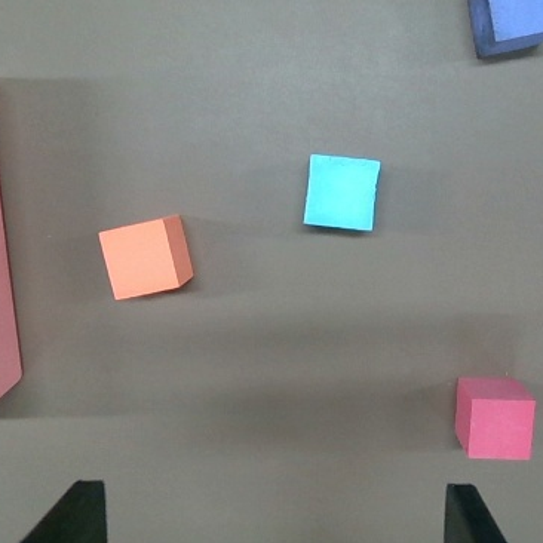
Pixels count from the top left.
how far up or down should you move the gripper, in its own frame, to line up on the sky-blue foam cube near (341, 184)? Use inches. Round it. up 4
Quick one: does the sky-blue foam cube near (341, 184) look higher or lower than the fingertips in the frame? higher
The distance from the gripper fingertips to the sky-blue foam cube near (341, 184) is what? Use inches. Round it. 14
